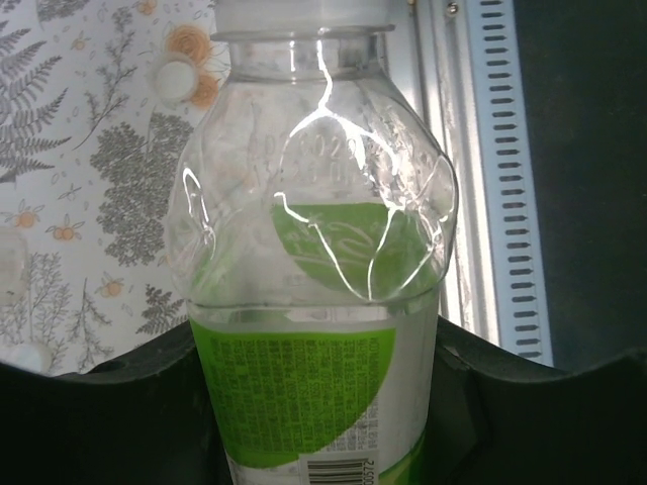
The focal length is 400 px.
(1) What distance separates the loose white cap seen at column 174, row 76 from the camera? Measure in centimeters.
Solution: That's 33.6 centimeters.
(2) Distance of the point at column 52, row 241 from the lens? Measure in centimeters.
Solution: It's roughly 32.7 centimeters from the lens.
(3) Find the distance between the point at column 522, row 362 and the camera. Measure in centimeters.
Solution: Roughly 7.9 centimeters from the viewpoint.
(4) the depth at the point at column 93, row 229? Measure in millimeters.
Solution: Estimated at 327 millimeters.
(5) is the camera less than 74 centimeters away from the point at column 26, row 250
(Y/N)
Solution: Y
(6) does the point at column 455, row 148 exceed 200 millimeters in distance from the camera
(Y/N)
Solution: Y
